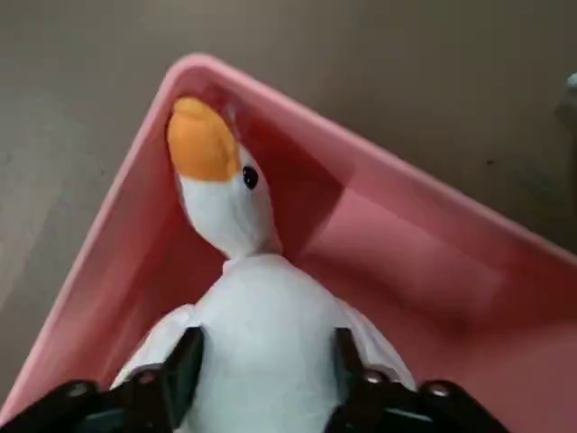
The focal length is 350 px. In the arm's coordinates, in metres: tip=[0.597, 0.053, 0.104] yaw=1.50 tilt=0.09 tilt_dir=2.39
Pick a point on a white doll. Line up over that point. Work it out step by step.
White doll: pixel (261, 361)
Spot straight below the gripper: (270, 340)
Gap right in the picture ≈ -0.003 m
Gap up in the picture ≈ 0.002 m
Picture right, in the arm's axes = (cos(yaw), sin(yaw)) = (cos(1.50), sin(1.50)) = (0.071, 0.997)
Picture up, in the arm's axes = (-sin(yaw), cos(yaw)) = (-0.997, 0.071)
Move = gap right × picture right + gap up × picture up = -0.003 × (0.071, 0.997) + 0.002 × (-0.997, 0.071) = (-0.002, -0.003) m
New position = tip + move = (0.597, 0.053) + (-0.002, -0.003) = (0.595, 0.050) m
Length of the move = √((-0.002)² + (-0.003)²) = 0.004 m
Lined up to begin with (within 0.02 m)? 0.004 < 0.02, so yes
